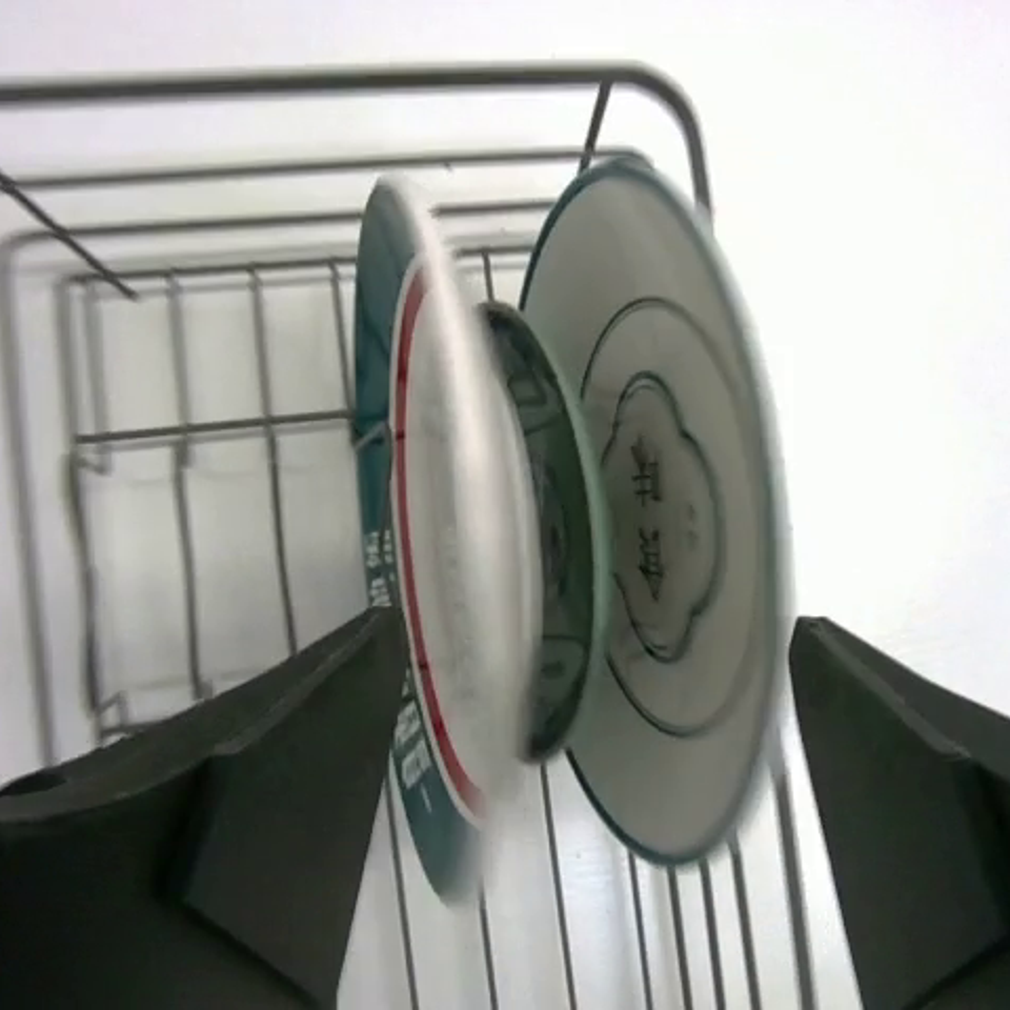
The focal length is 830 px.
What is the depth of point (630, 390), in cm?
25.1
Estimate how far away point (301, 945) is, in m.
0.096
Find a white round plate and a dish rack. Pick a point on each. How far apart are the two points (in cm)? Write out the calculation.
White round plate: at (630, 299), depth ≈ 24.1 cm
Dish rack: at (125, 337), depth ≈ 32.4 cm
Gap in the image plane ≈ 19.7 cm
Depth gap = 32.4 − 24.1 = 8.3 cm
Distance = √(gap in the image plane² + depth gap²) = √(19.7² + 8.3²) = 21.4 cm
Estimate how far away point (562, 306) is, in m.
0.272
